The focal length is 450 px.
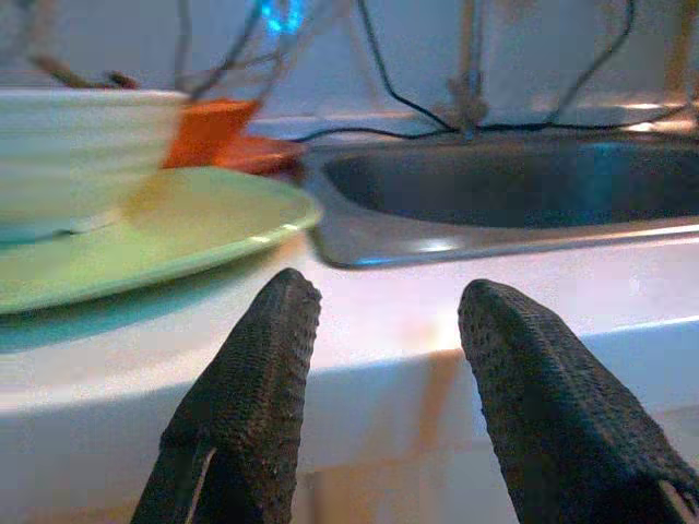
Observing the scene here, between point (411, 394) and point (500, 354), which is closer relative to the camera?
point (500, 354)

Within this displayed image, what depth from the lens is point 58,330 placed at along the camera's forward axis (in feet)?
0.470

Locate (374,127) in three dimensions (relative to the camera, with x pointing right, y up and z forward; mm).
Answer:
(35, 191, 616)

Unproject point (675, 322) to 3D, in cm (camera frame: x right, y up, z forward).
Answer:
(11.6, -2.1, 15.3)

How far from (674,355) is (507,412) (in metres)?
0.120

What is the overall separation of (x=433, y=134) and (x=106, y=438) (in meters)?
0.582

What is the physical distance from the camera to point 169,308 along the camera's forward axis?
0.157m

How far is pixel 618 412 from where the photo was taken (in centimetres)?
6.0

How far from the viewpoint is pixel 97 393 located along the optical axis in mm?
117

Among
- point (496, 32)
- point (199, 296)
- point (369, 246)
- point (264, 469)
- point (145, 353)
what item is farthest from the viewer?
point (496, 32)

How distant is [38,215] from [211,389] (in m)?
0.188

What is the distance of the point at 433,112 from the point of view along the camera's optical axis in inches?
24.42

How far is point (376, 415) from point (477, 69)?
597 millimetres

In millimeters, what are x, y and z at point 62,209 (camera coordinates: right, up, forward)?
(-136, 26, 208)

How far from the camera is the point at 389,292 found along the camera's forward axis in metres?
0.174

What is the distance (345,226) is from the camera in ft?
0.808

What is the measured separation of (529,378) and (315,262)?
0.139m

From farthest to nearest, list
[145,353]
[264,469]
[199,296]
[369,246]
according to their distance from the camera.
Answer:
[369,246] > [199,296] > [145,353] > [264,469]

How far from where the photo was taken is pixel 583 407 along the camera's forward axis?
0.061 meters

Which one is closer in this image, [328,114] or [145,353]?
[145,353]

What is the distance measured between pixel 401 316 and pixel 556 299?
0.063m

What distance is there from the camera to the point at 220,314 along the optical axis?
0.506ft

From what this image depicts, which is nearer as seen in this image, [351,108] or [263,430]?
[263,430]
